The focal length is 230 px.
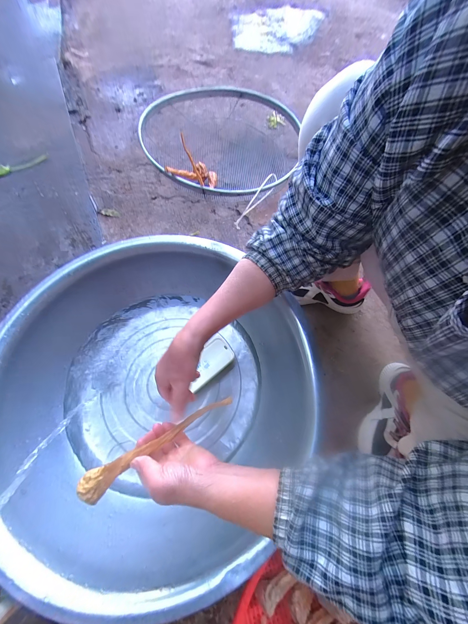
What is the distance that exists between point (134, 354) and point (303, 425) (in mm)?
389

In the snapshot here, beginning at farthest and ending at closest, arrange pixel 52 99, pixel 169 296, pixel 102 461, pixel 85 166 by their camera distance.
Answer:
pixel 52 99, pixel 85 166, pixel 169 296, pixel 102 461

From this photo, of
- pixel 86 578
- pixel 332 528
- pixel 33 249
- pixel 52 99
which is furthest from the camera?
pixel 52 99

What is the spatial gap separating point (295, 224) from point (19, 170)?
985 mm

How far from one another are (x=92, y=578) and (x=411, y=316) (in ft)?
1.578

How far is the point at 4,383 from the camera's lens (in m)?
0.375

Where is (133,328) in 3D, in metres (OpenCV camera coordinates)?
(-0.241, 0.039, 0.538)

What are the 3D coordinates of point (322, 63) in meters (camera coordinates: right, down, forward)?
(0.437, -1.232, 1.118)

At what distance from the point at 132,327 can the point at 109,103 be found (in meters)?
1.025

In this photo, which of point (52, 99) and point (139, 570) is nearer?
point (139, 570)

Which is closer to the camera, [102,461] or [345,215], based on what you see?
[345,215]

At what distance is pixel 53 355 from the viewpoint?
1.493 ft

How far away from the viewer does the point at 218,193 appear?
25.08 inches

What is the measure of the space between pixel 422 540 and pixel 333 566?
0.070 m

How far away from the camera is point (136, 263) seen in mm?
489

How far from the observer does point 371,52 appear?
4.076 feet

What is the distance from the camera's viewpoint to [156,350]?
53.2 cm

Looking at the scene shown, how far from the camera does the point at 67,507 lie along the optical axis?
14.03 inches

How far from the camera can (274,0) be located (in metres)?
1.271

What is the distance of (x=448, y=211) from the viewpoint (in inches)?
5.56

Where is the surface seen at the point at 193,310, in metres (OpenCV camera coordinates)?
(-0.103, -0.004, 0.568)

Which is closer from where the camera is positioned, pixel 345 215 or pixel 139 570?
pixel 345 215

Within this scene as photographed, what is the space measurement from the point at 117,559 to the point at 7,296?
60.8 cm
